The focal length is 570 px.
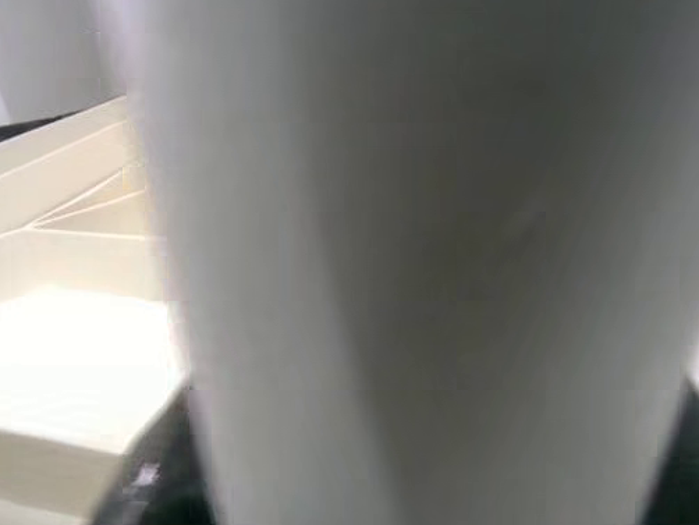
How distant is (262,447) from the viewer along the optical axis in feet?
0.223

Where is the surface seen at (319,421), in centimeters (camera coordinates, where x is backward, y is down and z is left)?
(-6.4, 1.8, 0.3)

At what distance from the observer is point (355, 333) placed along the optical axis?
5.8cm

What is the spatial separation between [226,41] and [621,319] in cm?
5.0

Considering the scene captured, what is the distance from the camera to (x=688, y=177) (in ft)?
0.203

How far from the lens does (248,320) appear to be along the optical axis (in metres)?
0.065

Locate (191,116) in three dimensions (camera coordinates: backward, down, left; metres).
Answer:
(-0.061, -0.016, 0.017)

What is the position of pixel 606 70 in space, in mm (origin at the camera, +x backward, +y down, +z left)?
(-50, -17, -23)

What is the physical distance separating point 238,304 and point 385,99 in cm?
2.9

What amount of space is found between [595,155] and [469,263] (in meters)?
0.015

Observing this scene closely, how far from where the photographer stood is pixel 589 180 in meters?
0.053

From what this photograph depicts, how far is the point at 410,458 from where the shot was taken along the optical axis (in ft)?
0.206

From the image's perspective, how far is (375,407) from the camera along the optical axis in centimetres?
6.1

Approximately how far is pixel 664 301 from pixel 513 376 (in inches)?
0.96

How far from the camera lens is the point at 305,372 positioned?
2.46 inches

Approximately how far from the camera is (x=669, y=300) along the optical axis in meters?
0.068

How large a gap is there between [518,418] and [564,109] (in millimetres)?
32
